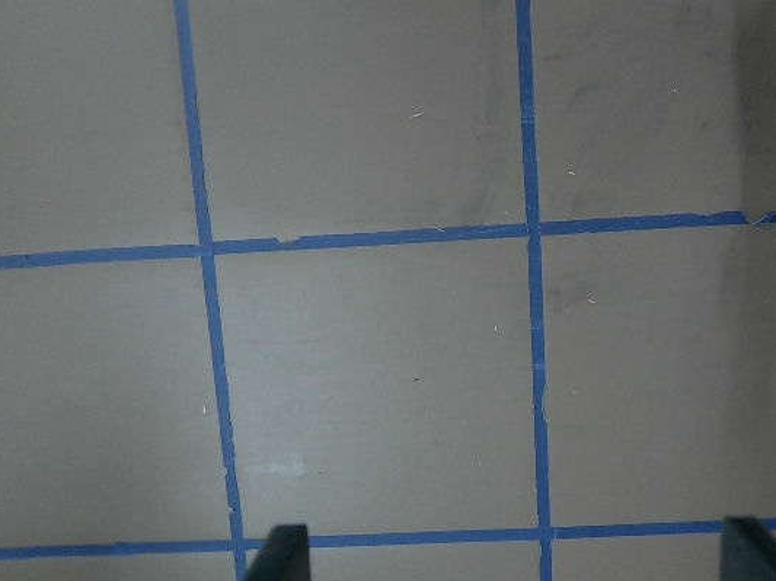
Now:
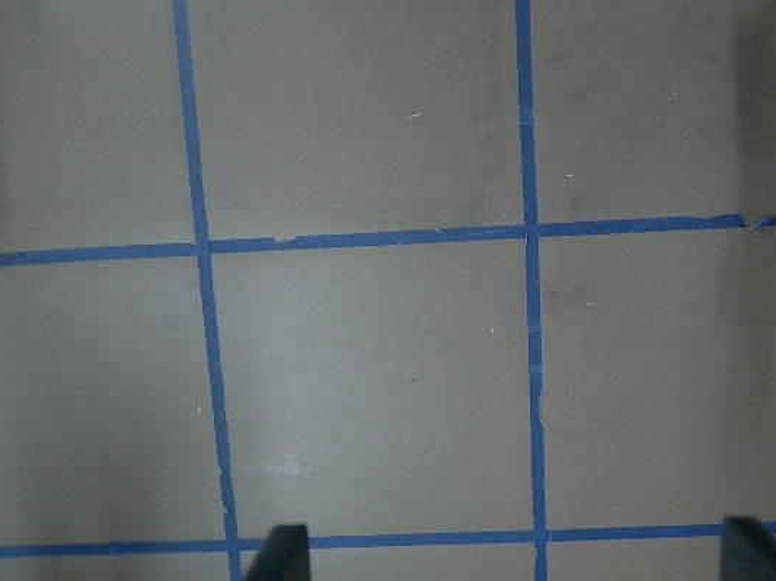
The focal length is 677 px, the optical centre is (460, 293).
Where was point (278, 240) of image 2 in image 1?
[281, 241]
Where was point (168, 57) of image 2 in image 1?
[170, 59]
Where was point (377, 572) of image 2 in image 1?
[383, 571]
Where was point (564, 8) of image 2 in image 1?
[564, 6]
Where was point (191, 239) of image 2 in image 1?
[194, 240]
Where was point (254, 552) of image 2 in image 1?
[255, 552]
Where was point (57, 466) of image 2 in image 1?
[63, 468]
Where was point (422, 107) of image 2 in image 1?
[424, 106]
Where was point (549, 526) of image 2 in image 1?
[553, 523]
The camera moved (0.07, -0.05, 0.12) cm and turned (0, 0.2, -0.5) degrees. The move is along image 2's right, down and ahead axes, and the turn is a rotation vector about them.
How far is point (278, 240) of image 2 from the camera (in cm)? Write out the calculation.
Same point in image 1: (281, 241)
Lens distortion: small
Without the rotation = (281, 241) rotated by (0, -0.2, 0.5) degrees = (279, 239)
Disparity in x = 279 - 278 = 1 px, too small to triangulate
Estimated depth ~ 49.9 cm
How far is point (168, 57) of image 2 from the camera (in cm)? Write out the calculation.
Same point in image 1: (170, 59)
Lens distortion: small
Without the rotation = (170, 59) rotated by (0, -0.2, 0.5) degrees = (169, 56)
Disparity in x = 169 - 168 = 1 px, too small to triangulate
Estimated depth ~ 48.1 cm
